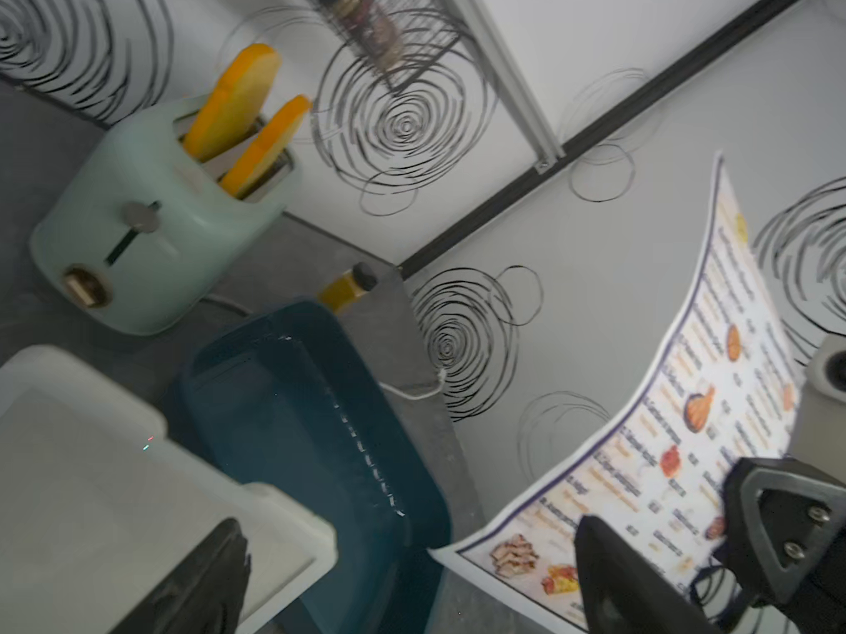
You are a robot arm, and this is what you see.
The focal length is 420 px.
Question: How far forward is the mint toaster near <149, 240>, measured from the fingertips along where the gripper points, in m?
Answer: 0.236 meters

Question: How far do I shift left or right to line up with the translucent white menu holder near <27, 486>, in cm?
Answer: Left: 15.2 centimeters

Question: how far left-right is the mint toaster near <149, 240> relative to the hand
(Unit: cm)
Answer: Left: 19.7 centimeters

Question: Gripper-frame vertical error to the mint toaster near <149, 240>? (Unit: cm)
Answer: Down: 2.9 centimeters

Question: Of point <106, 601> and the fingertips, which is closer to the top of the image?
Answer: The fingertips

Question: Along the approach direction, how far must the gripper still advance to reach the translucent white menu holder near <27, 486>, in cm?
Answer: 5.2 centimeters

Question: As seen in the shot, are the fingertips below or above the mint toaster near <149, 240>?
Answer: Below

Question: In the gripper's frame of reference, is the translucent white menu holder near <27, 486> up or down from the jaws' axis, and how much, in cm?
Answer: Down: 5.5 centimeters

